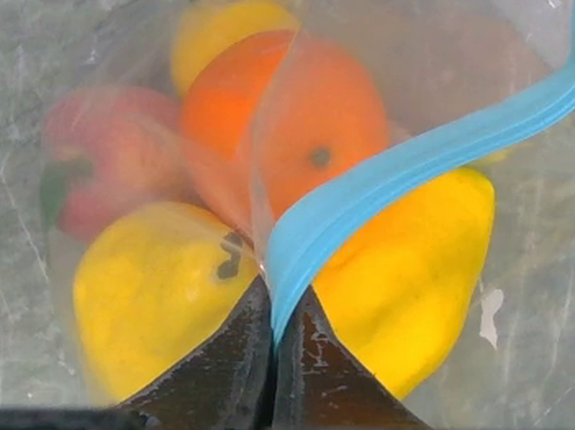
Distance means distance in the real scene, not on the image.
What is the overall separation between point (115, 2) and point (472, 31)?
7.07 inches

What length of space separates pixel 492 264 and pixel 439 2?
5.65 inches

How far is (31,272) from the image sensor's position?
348mm

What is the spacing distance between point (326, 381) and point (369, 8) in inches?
11.83

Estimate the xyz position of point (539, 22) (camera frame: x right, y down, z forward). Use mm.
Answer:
(126, -96, 345)

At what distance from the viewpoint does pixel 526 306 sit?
0.390 meters

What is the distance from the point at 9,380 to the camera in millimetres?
347

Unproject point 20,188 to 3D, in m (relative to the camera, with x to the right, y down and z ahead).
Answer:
(-0.128, -0.013, 0.346)

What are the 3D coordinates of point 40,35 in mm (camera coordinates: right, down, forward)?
(-119, -87, 345)

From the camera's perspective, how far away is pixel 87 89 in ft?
1.139

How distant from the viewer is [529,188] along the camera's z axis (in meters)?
0.389

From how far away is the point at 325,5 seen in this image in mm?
359

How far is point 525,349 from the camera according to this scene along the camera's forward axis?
39.1 centimetres

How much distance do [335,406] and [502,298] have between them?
32.8cm

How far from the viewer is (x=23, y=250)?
347mm

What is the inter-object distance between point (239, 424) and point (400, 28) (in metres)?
0.311

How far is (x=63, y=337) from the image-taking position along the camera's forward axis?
0.351m

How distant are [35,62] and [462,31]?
21.3 cm
